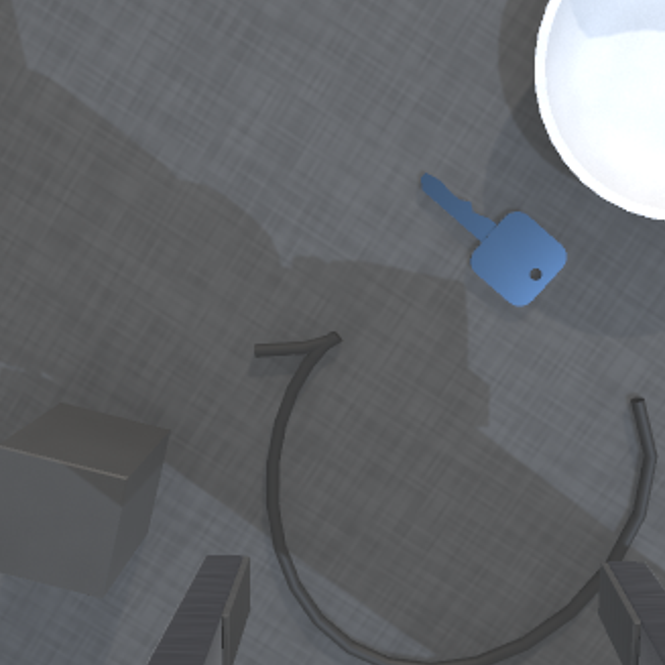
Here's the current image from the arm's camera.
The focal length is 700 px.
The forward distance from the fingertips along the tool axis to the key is 0.066 m.
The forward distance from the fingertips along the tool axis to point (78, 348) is 0.071 m.
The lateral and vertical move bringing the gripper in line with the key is 0.028 m right and 0.075 m up.
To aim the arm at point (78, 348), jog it 0.113 m left and 0.040 m up.
